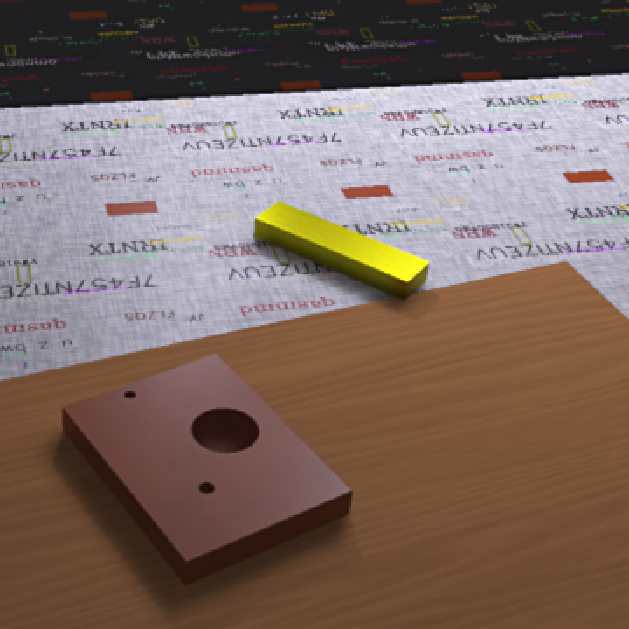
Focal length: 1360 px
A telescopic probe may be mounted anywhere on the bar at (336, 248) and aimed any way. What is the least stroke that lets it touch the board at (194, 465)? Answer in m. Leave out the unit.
0.14

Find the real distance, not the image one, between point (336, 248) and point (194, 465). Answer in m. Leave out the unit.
0.23

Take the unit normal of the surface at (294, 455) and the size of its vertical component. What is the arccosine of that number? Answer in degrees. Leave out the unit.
0

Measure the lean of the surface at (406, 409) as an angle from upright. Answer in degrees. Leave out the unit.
90

